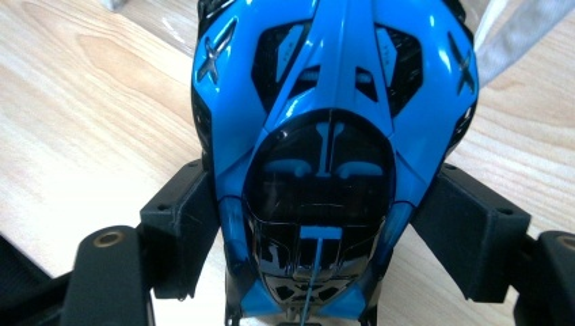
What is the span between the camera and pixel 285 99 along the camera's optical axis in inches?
2.52

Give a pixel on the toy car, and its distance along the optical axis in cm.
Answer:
(332, 156), 6.7 cm

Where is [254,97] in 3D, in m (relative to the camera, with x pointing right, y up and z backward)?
(-0.007, 0.014, -0.065)

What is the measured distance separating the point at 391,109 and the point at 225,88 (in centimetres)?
3.6

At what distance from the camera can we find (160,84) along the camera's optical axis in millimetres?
201

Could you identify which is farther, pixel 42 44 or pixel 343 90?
pixel 42 44

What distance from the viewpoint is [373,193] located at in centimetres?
7.0

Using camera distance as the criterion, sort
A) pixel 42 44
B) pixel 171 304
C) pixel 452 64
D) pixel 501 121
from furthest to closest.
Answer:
1. pixel 42 44
2. pixel 501 121
3. pixel 171 304
4. pixel 452 64

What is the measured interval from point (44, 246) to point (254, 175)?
0.173 meters

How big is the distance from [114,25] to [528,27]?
0.289 m

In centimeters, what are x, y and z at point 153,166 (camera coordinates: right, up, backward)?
(-8.3, -0.2, -18.3)

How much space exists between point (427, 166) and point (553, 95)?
0.614 ft

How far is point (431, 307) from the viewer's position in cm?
15.4

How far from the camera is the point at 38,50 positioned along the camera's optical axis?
212 millimetres

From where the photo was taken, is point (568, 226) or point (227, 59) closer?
point (227, 59)

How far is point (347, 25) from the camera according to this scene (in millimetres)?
57

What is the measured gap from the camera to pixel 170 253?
0.068 m

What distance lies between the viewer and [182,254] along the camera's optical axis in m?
0.069
